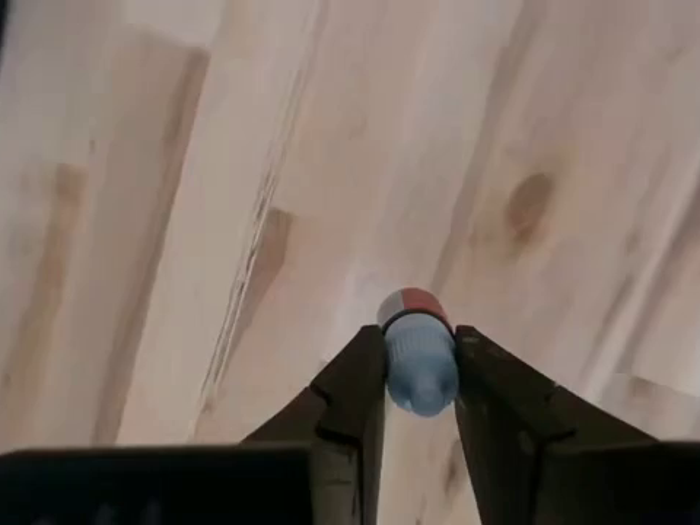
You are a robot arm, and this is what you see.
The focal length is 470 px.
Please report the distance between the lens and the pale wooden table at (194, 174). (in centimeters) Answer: Estimated at 23.7 cm.
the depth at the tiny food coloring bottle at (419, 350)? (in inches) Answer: The camera is 3.9 in from the tiny food coloring bottle at (419, 350).
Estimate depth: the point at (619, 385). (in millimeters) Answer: 228 mm or so.
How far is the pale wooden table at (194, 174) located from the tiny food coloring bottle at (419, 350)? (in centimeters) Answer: Around 17.6 cm.
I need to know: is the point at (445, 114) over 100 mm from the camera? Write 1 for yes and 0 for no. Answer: 1
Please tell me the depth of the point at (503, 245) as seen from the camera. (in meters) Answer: I'd estimate 0.222 m.
